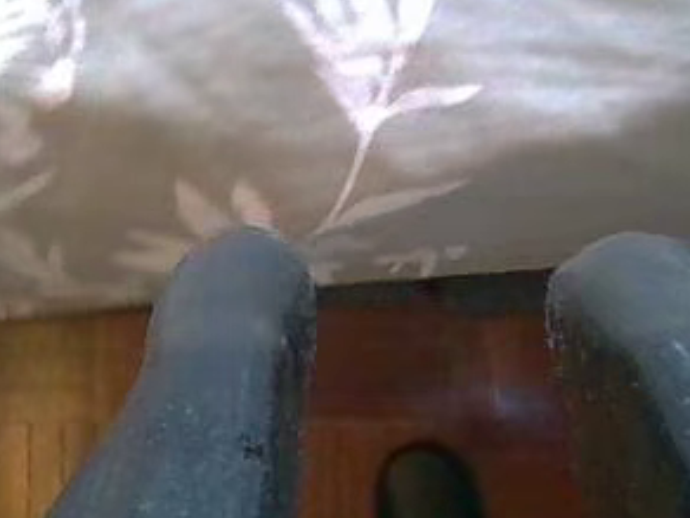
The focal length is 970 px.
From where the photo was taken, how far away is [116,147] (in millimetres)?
283

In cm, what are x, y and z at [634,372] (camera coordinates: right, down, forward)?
(2.3, 0.9, 7.8)

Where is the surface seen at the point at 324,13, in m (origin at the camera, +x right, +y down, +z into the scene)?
(-0.006, -0.069, 0.267)

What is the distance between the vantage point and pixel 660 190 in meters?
0.279

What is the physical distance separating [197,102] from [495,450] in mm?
474

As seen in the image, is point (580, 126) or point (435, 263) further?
point (435, 263)

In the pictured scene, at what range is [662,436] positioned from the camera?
71mm

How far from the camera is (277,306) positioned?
8.8 centimetres

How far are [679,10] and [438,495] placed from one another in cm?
47.3

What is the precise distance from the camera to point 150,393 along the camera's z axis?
0.072 metres

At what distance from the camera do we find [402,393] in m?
0.696

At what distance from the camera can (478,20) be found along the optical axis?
0.263 meters

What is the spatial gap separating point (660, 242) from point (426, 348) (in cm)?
60.2

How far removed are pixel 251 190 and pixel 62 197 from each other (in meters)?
0.059

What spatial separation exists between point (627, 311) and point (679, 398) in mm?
15

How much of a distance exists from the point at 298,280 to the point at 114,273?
231 mm

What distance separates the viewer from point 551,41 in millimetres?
262

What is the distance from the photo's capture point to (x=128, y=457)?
65mm

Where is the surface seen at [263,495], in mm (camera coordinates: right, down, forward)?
(-5, 16, 64)
